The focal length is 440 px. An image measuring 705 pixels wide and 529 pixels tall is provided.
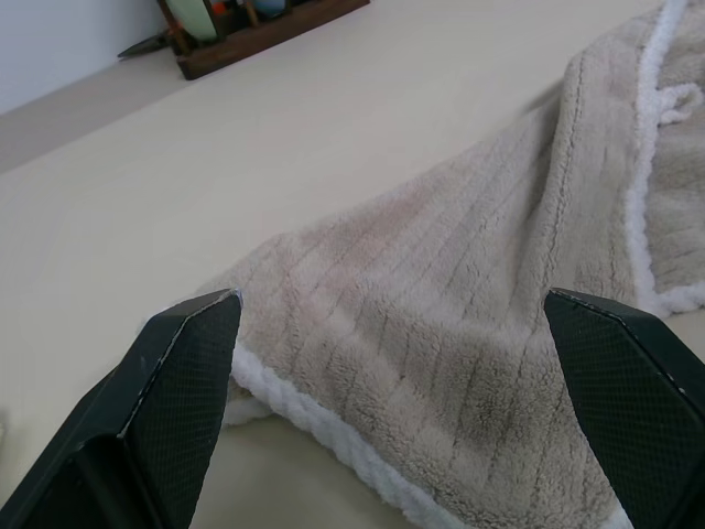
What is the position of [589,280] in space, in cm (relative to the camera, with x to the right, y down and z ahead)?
(8.1, 0.5, 14.8)

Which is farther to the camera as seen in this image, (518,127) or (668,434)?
(518,127)

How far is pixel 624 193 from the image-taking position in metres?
0.171

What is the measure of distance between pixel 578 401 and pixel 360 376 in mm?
67

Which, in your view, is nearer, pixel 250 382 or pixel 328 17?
pixel 250 382

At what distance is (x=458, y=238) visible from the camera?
17.8 cm

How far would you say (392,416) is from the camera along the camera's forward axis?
12.7 cm

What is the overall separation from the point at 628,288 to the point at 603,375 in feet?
0.267

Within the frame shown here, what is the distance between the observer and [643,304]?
0.454 feet

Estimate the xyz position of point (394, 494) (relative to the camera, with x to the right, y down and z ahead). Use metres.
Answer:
(0.011, 0.061, 0.115)

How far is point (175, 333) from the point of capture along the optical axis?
70 millimetres

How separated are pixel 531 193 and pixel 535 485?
0.121 meters

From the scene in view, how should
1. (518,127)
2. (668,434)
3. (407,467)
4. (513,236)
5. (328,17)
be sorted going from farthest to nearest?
(328,17), (518,127), (513,236), (407,467), (668,434)

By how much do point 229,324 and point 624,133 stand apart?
0.186 metres

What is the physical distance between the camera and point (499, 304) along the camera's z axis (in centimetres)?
14.7

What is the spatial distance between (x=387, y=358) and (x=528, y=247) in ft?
0.232

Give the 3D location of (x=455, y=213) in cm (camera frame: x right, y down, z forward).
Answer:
(4.5, -2.3, 19.1)

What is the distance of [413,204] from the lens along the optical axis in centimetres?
20.3

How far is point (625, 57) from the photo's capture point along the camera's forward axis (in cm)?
21.7

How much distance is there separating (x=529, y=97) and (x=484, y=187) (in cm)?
8.8

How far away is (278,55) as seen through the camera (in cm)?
43.1

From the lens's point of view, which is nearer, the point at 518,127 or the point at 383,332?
the point at 383,332

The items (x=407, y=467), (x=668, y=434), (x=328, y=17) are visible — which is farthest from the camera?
(x=328, y=17)
